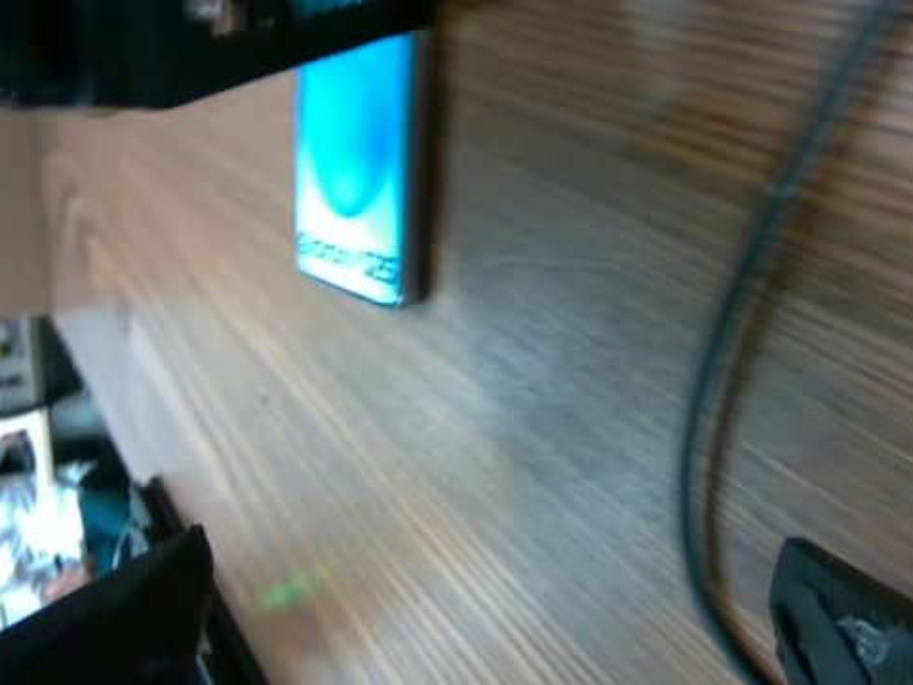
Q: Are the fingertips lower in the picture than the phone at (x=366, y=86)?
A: Yes
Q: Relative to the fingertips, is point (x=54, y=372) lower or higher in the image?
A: Higher
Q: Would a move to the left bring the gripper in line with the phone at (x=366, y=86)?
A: Yes
